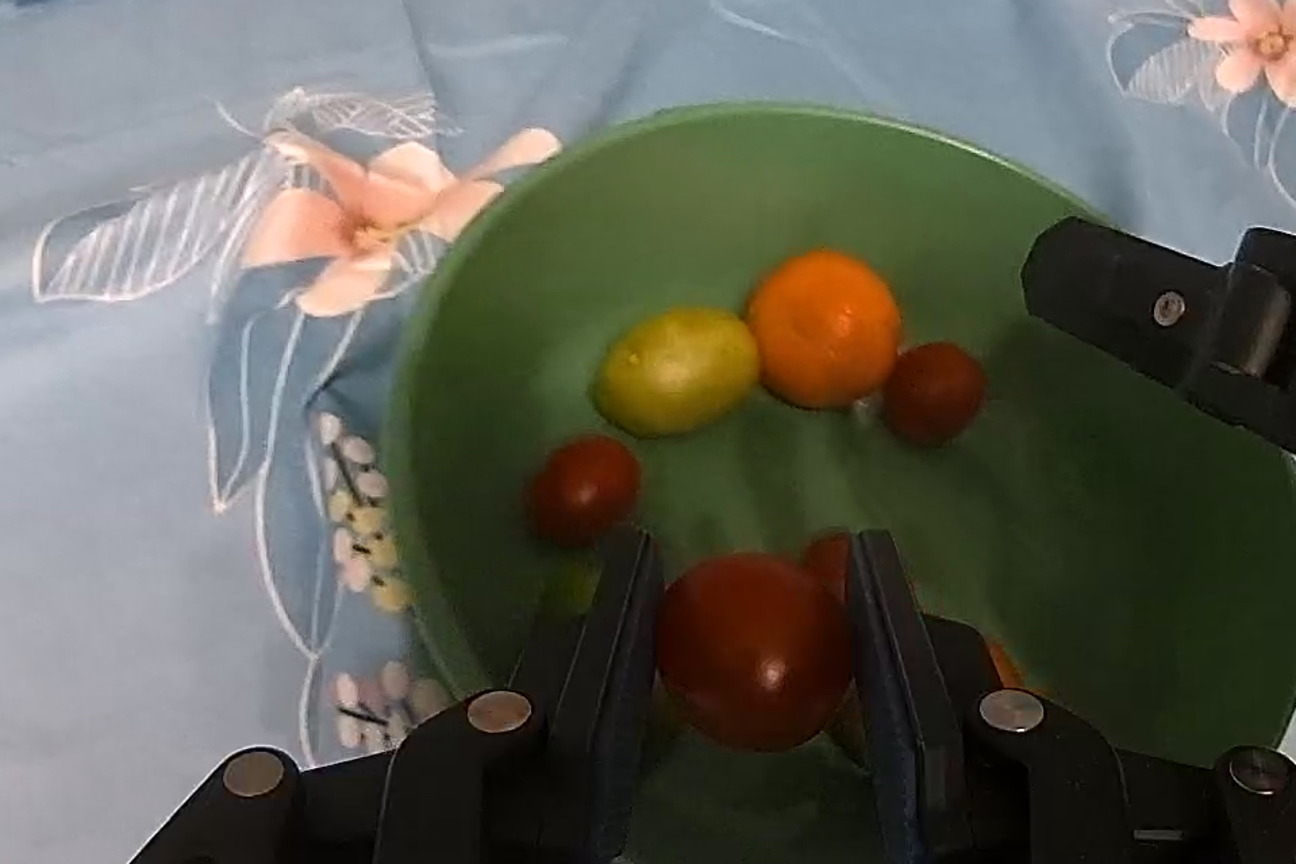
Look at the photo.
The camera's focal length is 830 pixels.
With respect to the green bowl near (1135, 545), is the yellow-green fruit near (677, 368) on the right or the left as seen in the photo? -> left
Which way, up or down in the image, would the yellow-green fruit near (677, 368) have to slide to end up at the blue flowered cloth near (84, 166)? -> up
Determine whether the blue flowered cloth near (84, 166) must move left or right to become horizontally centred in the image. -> right
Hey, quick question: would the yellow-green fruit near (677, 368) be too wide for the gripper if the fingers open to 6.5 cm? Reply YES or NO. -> NO
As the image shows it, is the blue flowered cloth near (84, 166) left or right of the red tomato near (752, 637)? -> left
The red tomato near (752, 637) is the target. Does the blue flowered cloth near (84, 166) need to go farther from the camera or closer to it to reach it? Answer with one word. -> closer
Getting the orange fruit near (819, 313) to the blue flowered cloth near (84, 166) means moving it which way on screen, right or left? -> left
